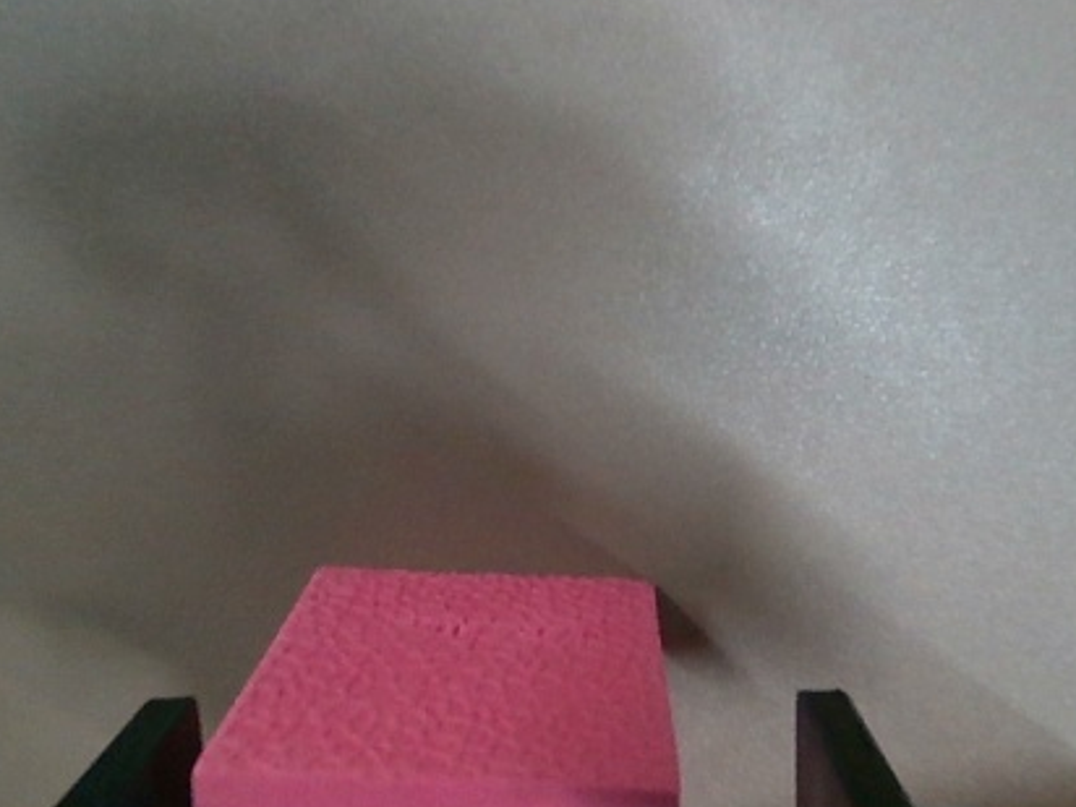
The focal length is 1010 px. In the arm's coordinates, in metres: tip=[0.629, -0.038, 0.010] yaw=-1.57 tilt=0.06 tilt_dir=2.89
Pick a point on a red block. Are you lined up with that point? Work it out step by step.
Red block: pixel (432, 776)
Where the gripper would land: (501, 706)
Offset right in the picture ≈ -0.005 m
Offset up in the picture ≈ 0.016 m (measured parallel to the ground, though from here the point appears below the landing spot)
Picture right, in the arm's axes = (cos(yaw), sin(yaw)) = (cos(-1.57), sin(-1.57)) = (0.001, -1.000)
Picture up, in the arm's axes = (-sin(yaw), cos(yaw)) = (1.000, 0.001)
Move = offset right × picture right + offset up × picture up = -0.005 × (0.001, -1.000) + 0.016 × (1.000, 0.001) = (0.016, 0.005) m
Goal = tip + move = (0.629, -0.038) + (0.016, 0.005) = (0.645, -0.033) m
Length of the move = √(0.016² + 0.005²) = 0.017 m
Lined up (within 0.02 m)? 0.017 < 0.02, so yes
